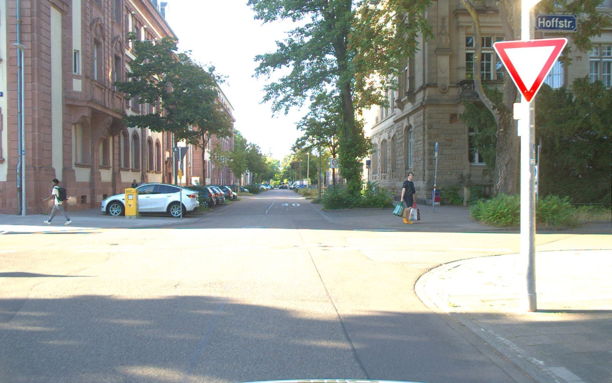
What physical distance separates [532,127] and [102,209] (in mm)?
23582

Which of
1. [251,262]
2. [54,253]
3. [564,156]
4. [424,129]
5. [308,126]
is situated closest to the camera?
[251,262]

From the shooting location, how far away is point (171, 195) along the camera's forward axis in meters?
25.3

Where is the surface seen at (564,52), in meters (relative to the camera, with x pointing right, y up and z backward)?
(3.05, 1.56, -6.19)

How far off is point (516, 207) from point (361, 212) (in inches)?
377

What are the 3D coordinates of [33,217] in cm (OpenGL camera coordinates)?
(-1205, -122, -2240)

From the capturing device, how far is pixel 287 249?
39.7ft

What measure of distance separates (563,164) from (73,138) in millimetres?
24706

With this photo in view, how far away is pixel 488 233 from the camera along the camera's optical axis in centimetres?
1641

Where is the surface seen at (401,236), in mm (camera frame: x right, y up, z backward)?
(2681, -1342, -15228)

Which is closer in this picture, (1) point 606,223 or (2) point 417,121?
(1) point 606,223

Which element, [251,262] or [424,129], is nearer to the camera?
[251,262]

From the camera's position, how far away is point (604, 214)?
2102 centimetres

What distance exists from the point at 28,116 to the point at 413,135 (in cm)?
2254

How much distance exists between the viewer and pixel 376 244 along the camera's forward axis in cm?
1334

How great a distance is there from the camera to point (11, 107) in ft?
76.8

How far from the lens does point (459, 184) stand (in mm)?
31102

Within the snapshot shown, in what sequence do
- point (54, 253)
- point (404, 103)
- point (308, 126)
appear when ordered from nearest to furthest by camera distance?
point (54, 253)
point (404, 103)
point (308, 126)

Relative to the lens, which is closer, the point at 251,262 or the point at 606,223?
the point at 251,262

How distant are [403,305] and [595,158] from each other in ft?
71.6

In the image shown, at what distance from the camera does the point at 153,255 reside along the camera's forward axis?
11280 mm

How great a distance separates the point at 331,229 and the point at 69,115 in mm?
16994

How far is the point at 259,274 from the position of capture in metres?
8.73
